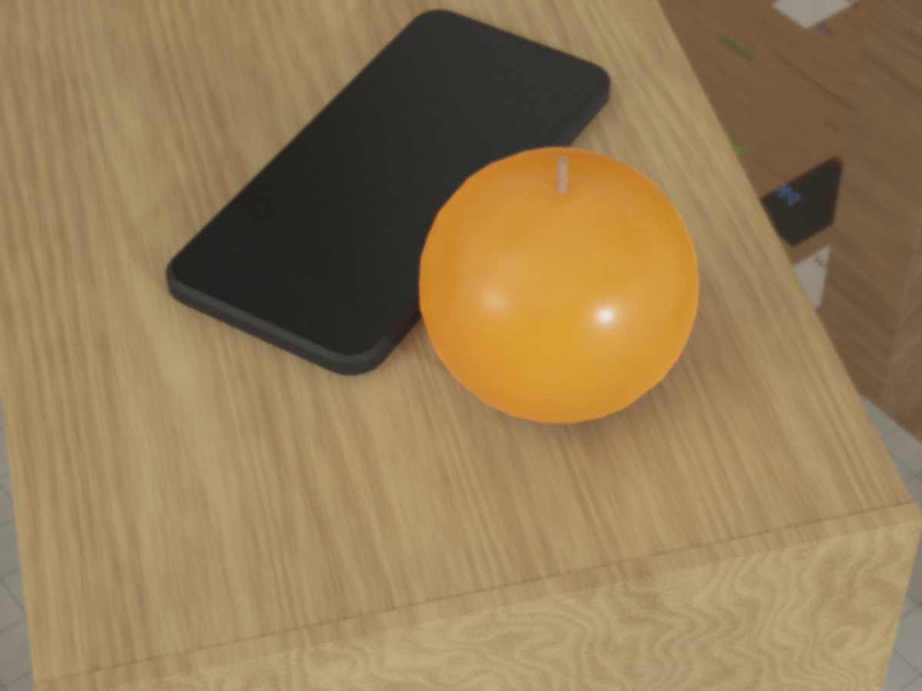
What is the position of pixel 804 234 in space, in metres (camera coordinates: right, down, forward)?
(0.402, -0.130, 2.357)

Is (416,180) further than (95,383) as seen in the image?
Yes

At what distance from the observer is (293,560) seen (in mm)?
515

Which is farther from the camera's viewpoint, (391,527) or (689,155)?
(689,155)

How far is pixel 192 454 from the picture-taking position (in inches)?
21.25

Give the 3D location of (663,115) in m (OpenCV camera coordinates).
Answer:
(0.064, -0.072, 0.632)

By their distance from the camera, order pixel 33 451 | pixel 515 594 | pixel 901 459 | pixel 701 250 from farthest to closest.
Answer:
pixel 901 459
pixel 701 250
pixel 33 451
pixel 515 594

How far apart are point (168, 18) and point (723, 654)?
28.4 cm

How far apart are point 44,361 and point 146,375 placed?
30 millimetres

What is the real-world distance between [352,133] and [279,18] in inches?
2.91

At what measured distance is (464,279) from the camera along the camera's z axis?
507 mm

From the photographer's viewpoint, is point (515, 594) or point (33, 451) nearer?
point (515, 594)

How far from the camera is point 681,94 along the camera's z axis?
63.9cm

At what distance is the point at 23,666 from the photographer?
0.88 m

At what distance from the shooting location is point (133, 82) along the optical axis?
647mm

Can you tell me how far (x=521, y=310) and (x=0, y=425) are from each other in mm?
535

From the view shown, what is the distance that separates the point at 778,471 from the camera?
53.3 cm

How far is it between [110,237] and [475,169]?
0.363ft

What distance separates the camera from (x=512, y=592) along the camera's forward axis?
1.661 feet

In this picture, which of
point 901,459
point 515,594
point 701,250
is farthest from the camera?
point 901,459

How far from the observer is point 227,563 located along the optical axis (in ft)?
1.69

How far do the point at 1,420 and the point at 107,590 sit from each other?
1.602 feet

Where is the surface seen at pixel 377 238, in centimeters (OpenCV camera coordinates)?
(-2.4, -3.1, 58.4)
